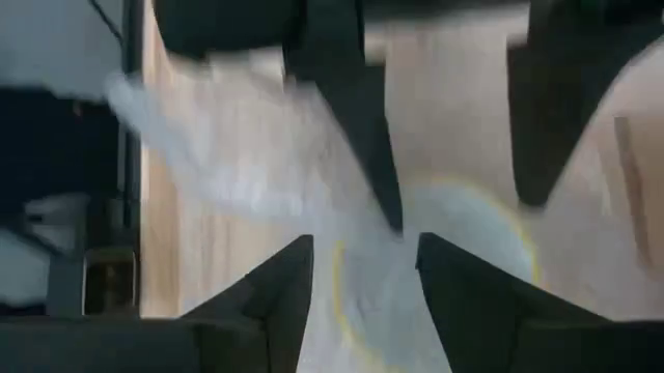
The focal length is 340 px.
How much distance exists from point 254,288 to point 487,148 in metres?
0.240

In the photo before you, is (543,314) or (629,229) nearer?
(543,314)

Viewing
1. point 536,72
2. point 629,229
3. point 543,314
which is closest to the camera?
point 543,314

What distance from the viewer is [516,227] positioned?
24.7 centimetres

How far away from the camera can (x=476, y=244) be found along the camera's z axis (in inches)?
9.77

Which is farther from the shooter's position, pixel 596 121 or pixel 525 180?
pixel 596 121

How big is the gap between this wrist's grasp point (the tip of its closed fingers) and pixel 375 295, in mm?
154

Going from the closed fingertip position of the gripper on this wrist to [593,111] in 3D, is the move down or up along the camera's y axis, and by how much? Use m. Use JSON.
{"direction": "up", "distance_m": 0.048}

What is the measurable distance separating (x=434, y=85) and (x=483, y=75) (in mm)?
40

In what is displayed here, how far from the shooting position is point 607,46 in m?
0.114

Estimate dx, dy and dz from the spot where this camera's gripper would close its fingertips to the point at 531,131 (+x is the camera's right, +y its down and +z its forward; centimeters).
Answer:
(7.7, -4.4, 3.9)

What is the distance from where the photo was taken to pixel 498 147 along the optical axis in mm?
258

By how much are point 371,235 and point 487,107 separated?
0.136m

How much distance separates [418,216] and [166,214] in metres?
0.203

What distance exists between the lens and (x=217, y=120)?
286 millimetres

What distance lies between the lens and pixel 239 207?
0.271 metres

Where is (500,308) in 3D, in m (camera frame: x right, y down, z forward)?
(0.032, 0.023, 0.063)

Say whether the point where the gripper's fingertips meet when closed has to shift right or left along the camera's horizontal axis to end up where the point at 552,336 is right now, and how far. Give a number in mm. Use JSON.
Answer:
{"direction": "right", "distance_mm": 23}

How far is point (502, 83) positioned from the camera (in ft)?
0.874

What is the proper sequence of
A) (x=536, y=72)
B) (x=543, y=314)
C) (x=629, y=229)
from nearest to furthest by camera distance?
(x=543, y=314)
(x=536, y=72)
(x=629, y=229)

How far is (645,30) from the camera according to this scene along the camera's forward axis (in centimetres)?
11.0

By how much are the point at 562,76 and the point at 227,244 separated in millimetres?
237

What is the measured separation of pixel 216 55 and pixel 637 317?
304 millimetres

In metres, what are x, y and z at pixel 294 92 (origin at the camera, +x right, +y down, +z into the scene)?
(-0.033, -0.080, 0.284)

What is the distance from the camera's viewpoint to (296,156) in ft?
0.898

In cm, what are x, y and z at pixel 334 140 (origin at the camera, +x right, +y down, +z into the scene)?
(0.1, -3.8, 27.3)
